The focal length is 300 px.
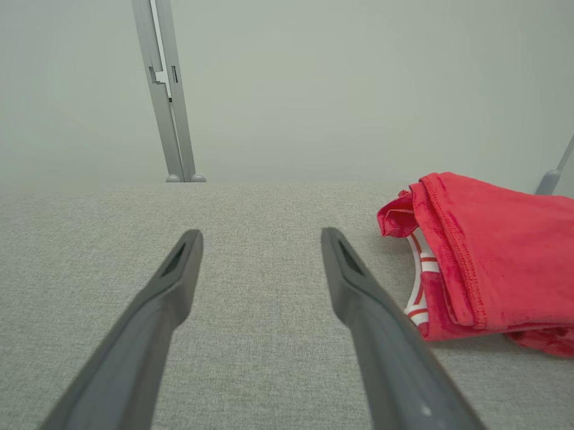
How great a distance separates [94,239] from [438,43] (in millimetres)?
743

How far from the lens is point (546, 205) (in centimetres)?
27.3

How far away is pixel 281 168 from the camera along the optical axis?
2.536 ft

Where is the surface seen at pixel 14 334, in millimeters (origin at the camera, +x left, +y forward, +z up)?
(210, 199, -93)

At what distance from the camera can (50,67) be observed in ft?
1.97

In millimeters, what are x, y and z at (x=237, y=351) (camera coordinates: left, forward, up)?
(35, 204, -95)

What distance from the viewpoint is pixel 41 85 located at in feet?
2.03

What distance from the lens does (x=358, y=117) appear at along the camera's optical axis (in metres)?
0.72

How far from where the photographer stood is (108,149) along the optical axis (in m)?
0.71

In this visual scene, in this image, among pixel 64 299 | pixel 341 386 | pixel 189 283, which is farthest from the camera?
pixel 64 299

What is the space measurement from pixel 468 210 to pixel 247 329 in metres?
0.20

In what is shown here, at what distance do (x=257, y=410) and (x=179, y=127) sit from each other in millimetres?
668

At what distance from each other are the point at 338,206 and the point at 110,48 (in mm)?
613

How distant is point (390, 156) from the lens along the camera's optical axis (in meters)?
0.78

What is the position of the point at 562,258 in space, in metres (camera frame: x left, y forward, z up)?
(-0.188, 0.220, -0.030)

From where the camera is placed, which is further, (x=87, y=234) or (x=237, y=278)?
(x=87, y=234)

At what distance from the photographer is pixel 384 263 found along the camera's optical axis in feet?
0.94

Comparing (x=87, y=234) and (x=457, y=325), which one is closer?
(x=457, y=325)

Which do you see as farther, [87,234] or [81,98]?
[81,98]

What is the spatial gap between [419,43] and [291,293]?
64.5 centimetres

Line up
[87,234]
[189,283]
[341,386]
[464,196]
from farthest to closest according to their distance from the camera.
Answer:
[87,234], [464,196], [341,386], [189,283]

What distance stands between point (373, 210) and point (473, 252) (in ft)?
0.52

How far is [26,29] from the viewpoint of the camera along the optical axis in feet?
1.83
